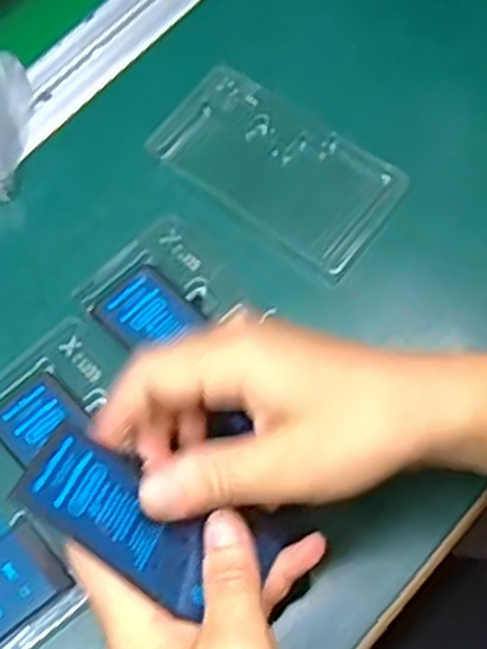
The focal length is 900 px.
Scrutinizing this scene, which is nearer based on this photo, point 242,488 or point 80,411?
point 242,488

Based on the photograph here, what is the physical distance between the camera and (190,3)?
0.556 m

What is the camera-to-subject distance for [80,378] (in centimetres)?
43.3

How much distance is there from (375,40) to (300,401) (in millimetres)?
299

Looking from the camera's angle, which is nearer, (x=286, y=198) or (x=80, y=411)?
(x=80, y=411)

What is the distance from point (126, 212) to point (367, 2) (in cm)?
20.3

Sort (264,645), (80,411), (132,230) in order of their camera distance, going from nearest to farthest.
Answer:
(264,645) < (80,411) < (132,230)

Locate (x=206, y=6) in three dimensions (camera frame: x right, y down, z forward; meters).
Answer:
(-0.023, -0.192, 0.559)

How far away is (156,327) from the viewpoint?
445 millimetres

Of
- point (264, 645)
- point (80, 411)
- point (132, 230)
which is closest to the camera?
point (264, 645)

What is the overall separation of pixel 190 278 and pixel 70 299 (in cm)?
6.1

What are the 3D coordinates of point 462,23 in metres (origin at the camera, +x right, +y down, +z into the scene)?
(0.127, -0.175, 0.547)

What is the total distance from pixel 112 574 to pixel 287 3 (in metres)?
0.370

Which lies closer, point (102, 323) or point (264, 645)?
point (264, 645)

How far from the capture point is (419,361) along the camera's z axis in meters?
0.339

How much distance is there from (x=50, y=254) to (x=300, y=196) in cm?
13.6

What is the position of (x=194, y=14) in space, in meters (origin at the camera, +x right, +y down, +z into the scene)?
(-0.030, -0.188, 0.560)

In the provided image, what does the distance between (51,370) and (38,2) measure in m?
0.718

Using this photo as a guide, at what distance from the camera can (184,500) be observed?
32.4cm

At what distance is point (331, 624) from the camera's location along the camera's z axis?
1.300 ft

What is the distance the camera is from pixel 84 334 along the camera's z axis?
0.442 m

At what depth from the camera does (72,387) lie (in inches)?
16.98

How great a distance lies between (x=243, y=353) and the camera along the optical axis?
330 mm
